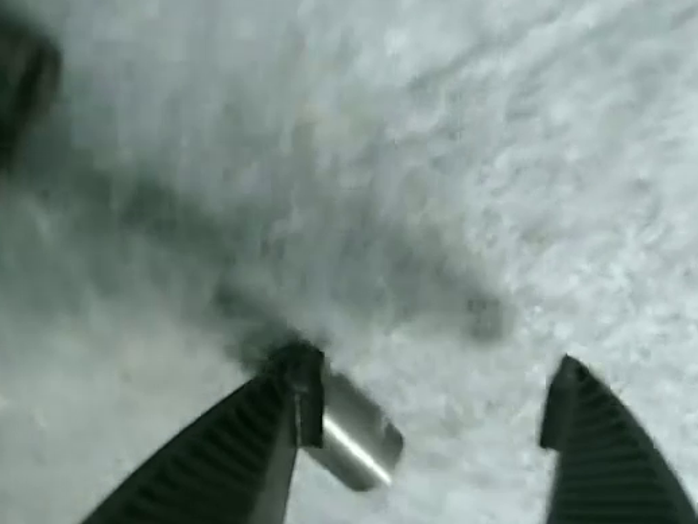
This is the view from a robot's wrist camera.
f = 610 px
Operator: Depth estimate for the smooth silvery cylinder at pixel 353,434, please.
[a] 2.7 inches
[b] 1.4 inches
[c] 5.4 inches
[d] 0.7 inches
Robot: c
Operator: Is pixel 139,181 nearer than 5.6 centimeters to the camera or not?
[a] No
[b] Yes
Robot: a
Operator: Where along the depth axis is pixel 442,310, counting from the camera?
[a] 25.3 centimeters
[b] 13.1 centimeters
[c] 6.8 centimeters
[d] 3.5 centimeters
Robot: b
